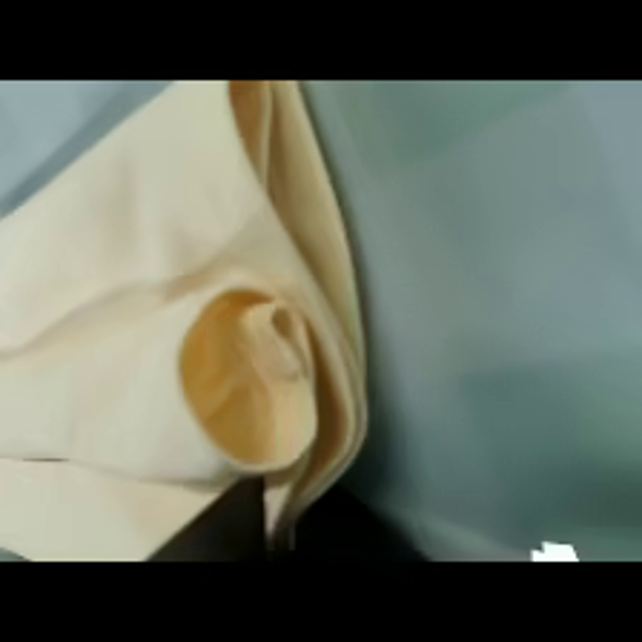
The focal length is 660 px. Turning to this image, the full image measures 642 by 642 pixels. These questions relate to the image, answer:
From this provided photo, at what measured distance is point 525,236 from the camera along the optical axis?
0.375ft

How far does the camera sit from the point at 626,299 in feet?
0.35

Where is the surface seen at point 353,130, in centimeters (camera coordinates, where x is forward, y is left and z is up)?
(12.8, -1.5, 4.4)

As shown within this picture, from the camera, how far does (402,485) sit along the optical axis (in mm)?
153

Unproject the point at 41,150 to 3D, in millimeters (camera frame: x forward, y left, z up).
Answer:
(204, 73, 64)

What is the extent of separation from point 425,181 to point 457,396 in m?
0.05

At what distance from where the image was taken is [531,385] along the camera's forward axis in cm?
12.7

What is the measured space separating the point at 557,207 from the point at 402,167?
0.03m

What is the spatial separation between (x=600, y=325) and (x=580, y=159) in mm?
28

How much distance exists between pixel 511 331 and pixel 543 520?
0.139 ft

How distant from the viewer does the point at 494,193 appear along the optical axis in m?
0.12

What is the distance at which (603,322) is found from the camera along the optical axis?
112mm

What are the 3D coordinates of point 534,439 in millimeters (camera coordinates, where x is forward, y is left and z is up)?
(131, -51, -17)

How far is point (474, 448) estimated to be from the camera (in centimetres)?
14.2

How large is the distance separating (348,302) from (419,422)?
1.27 inches

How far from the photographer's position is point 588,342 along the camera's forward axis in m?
0.12

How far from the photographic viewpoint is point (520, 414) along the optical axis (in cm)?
13.1
